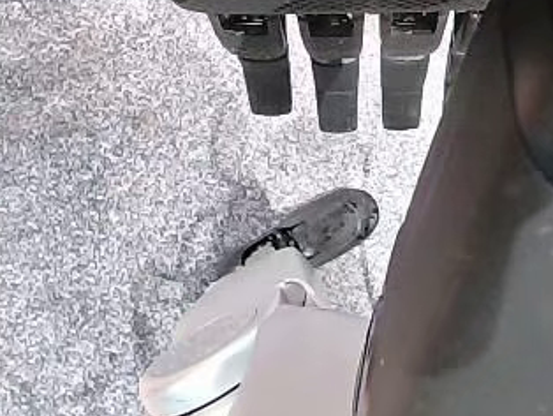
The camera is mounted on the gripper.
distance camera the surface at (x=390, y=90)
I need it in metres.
0.174
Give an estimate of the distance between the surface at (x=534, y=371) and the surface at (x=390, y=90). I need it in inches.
5.0
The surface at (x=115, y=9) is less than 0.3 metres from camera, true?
No.
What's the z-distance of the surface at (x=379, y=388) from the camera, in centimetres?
8.5
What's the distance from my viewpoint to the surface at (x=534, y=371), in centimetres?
6.3
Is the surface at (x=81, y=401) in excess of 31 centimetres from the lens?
Yes.
